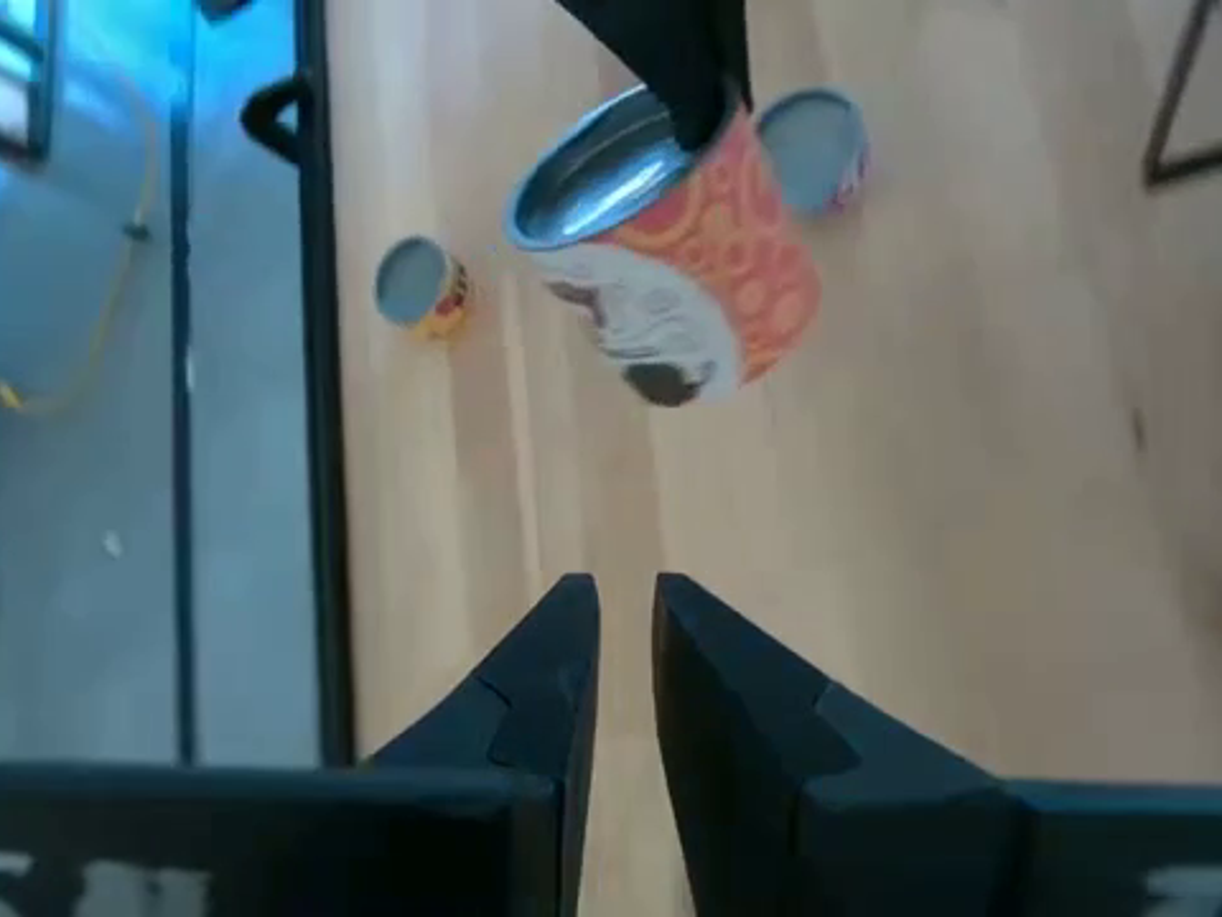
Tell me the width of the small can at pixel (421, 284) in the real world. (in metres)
About 0.072 metres.
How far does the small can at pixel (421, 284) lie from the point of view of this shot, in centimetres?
About 57.1 centimetres.
